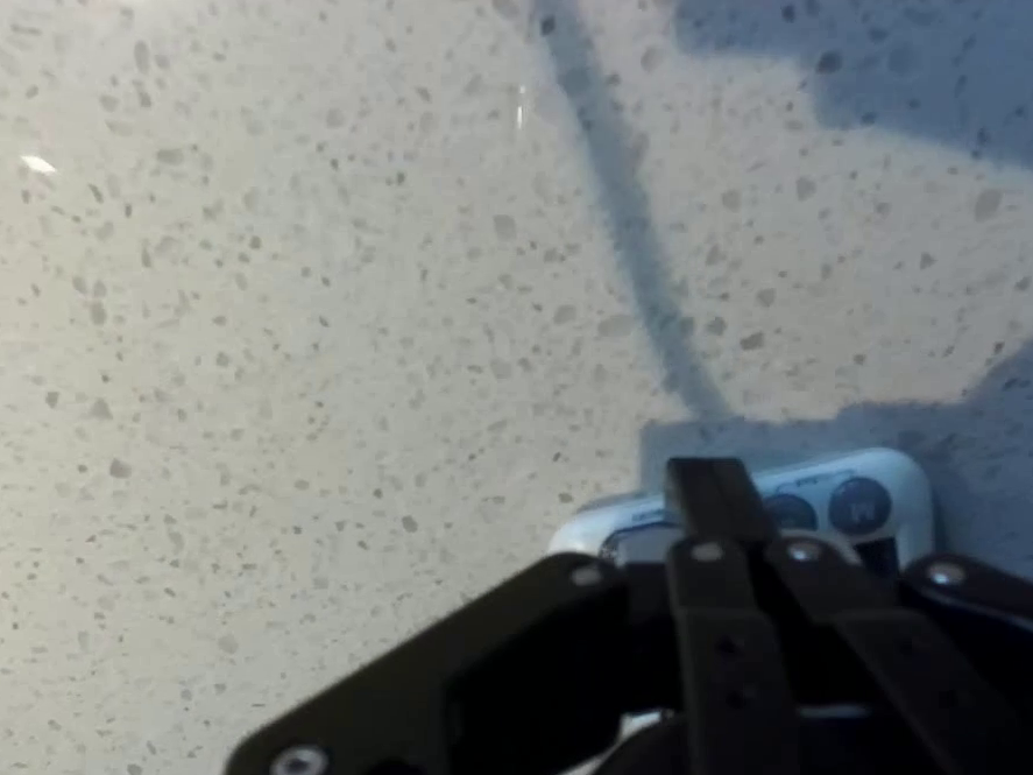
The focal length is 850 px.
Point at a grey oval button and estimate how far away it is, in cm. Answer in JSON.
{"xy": [862, 499], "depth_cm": 17.8}
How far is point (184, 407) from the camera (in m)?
0.178
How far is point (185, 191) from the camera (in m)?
0.159
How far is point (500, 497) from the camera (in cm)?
18.9
